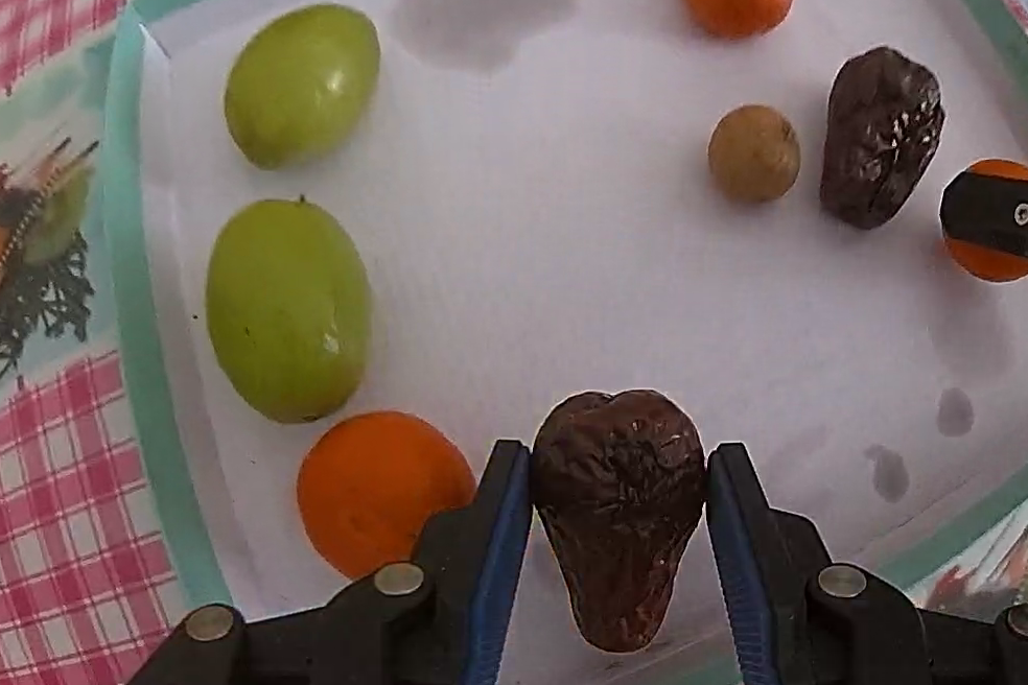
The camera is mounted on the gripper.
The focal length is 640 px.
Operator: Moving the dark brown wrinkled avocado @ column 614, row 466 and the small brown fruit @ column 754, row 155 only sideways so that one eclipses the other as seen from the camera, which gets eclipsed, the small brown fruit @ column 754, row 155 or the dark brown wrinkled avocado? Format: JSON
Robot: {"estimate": "the small brown fruit"}
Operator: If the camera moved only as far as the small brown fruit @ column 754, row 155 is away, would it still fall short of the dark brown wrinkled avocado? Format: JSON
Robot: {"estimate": "no"}
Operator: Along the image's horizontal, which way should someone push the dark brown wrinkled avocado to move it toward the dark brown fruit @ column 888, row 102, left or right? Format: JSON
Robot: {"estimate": "right"}
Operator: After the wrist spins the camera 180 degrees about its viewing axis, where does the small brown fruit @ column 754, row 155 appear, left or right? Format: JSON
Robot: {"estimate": "left"}
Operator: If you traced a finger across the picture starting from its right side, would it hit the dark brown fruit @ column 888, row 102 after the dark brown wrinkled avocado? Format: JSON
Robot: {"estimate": "no"}
